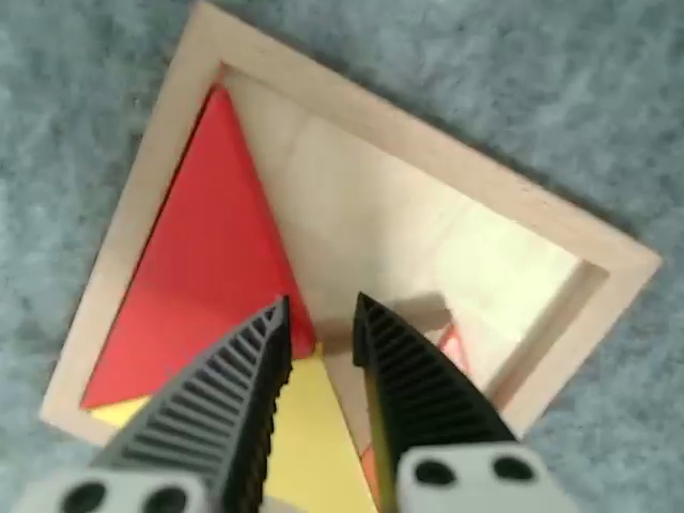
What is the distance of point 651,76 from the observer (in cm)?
10.7

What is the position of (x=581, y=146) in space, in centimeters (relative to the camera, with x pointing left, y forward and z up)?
(-5.8, 11.3, 2.4)

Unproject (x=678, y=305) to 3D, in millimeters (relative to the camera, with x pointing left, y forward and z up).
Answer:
(-90, 127, -14)

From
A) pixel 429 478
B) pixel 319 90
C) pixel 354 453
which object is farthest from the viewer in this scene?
pixel 354 453

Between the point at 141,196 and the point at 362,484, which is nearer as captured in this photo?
the point at 141,196

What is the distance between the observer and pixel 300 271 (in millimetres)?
124

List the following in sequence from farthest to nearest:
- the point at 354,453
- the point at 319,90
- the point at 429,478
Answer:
1. the point at 354,453
2. the point at 319,90
3. the point at 429,478

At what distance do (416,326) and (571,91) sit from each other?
66 millimetres

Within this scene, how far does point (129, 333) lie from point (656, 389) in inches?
5.69

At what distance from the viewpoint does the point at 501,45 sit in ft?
0.35

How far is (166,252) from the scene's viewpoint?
11.7cm

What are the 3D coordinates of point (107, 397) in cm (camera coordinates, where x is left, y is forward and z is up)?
(6.0, 13.2, -3.9)

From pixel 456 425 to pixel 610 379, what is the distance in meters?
0.07

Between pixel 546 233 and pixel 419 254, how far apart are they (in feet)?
0.10

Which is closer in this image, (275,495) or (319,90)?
(319,90)

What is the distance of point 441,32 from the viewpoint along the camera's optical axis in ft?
0.35

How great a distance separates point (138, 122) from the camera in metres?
0.12

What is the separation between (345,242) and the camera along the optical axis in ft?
0.40

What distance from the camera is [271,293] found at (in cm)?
11.9

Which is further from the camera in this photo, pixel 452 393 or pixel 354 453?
pixel 354 453

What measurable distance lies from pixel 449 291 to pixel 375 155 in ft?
0.13

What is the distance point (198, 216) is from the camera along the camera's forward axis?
0.371ft
